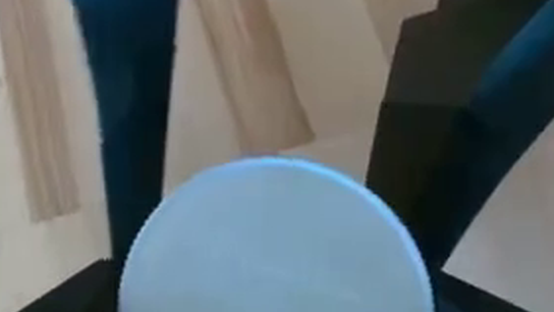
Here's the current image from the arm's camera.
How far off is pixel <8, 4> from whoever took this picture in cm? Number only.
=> 23.0
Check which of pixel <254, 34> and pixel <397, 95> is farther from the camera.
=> pixel <254, 34>
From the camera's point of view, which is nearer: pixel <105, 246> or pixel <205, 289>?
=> pixel <205, 289>
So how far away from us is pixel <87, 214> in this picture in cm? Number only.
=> 20.5
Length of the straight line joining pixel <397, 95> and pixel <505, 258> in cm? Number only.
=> 8.4
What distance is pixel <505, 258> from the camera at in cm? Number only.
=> 19.4
